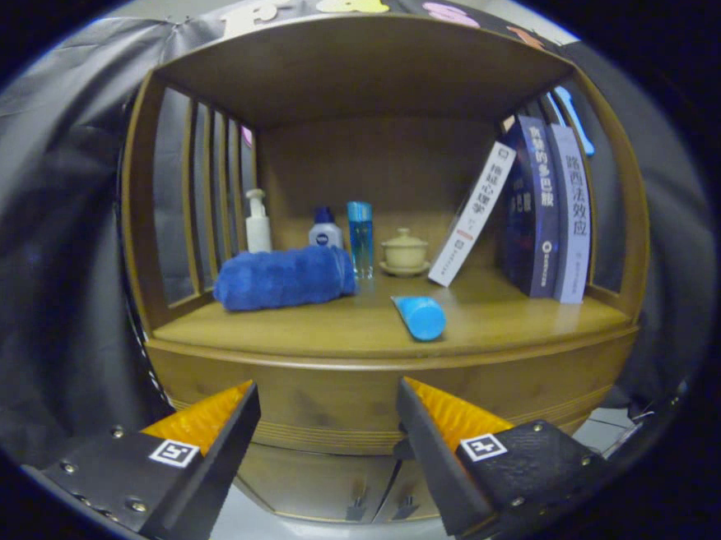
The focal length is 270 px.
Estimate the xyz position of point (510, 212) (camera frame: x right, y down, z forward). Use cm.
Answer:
(24.3, -10.7, 37.7)

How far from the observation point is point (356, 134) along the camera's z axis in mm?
482

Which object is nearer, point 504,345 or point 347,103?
point 504,345

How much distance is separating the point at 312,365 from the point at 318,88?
452 millimetres

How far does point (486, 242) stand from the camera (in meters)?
0.49

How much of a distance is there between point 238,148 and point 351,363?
0.46 m

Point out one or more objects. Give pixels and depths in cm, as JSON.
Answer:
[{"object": "light blue tube", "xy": [420, 316], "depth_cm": 19.7}, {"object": "small white-and-blue bottle", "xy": [326, 228], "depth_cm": 47.0}, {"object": "tall blue bottle", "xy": [360, 237], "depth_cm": 44.6}, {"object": "white pump bottle", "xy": [256, 222], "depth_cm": 43.8}, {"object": "wooden cabinet", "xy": [372, 387], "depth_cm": 18.4}, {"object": "rolled blue towel", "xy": [283, 277], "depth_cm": 29.0}]

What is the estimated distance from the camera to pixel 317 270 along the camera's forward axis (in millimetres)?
304

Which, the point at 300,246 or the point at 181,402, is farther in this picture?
the point at 300,246

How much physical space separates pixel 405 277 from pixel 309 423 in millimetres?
294

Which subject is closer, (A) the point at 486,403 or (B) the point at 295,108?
(A) the point at 486,403

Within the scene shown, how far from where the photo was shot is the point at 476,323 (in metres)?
0.23

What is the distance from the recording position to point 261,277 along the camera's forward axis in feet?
0.93

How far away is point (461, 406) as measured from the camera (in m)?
0.11

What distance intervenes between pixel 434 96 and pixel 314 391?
20.90 inches

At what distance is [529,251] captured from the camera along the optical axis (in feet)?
0.97

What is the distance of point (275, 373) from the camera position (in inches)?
7.36

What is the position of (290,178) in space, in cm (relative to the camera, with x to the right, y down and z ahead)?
(-13.7, -21.4, 50.3)
